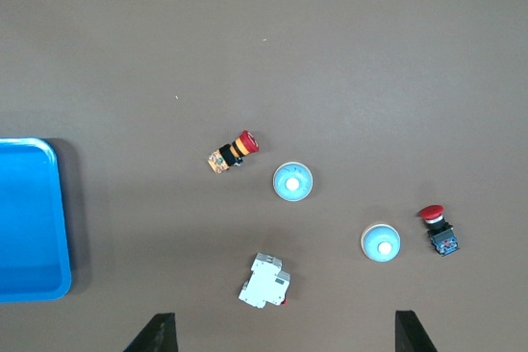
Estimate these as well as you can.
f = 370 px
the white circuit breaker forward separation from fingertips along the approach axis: 42 cm.
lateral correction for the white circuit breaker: Left 5 cm.
